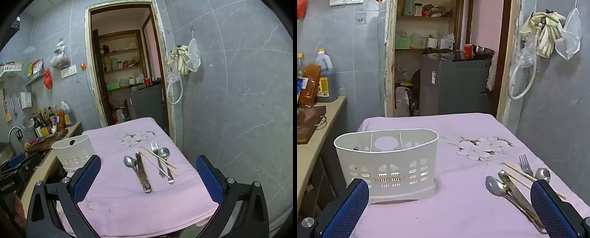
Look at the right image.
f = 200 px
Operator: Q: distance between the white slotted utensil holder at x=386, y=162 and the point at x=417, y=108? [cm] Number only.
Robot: 174.7
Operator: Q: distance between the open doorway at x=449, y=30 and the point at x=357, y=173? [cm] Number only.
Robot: 224.1
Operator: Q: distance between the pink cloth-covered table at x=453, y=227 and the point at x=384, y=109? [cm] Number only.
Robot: 81.9
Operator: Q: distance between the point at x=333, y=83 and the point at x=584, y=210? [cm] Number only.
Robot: 103.7
